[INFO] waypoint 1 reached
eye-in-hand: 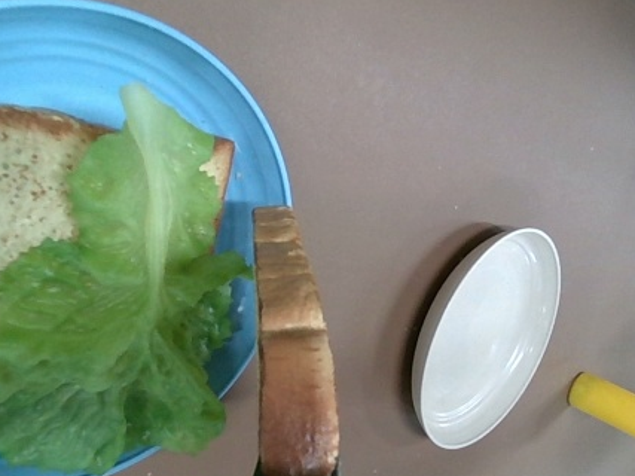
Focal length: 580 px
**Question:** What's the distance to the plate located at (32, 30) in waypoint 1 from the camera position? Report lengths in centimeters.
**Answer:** 20.5

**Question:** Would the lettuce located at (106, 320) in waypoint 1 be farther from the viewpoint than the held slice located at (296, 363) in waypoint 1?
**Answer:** Yes

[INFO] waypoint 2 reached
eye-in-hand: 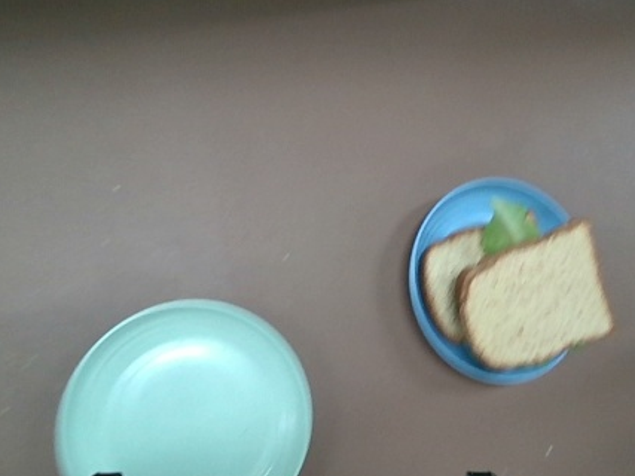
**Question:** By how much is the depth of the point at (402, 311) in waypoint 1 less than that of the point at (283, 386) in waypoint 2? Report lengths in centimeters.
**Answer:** 7.6

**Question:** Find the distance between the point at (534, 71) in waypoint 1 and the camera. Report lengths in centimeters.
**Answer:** 44.8

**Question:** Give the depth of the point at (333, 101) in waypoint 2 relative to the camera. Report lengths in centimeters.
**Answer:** 57.4

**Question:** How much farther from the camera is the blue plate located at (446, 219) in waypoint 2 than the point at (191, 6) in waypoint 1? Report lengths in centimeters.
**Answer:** 31.7

